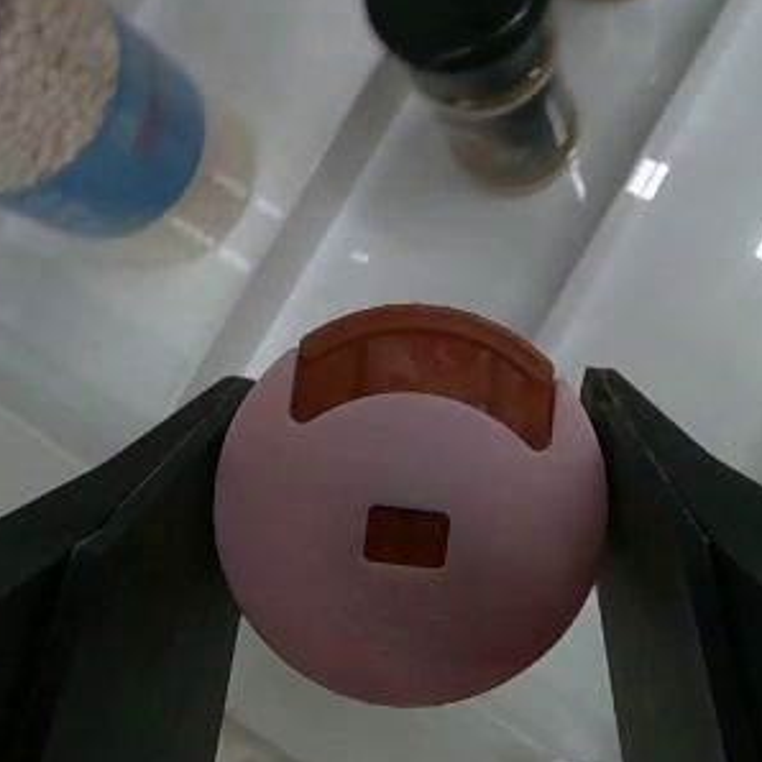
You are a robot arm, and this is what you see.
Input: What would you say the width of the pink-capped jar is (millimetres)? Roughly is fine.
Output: 44 mm.
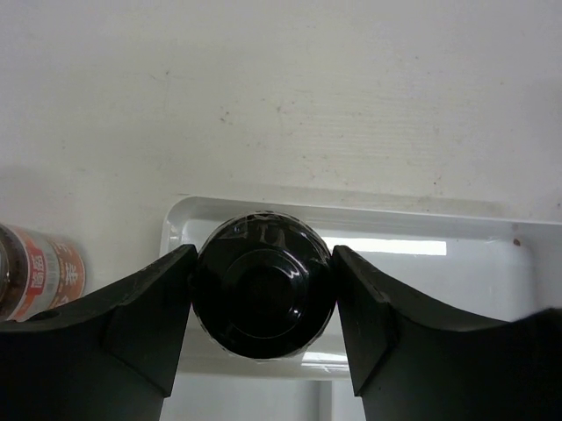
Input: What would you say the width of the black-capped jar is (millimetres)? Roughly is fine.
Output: 54 mm.
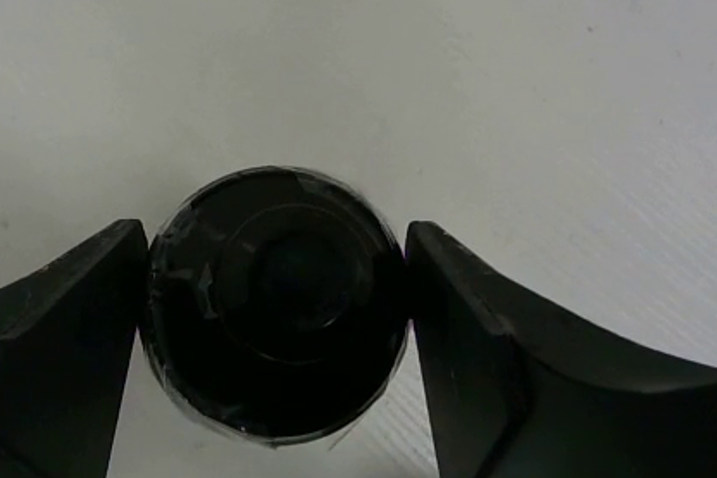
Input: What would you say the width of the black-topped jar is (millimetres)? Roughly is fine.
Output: 50 mm.
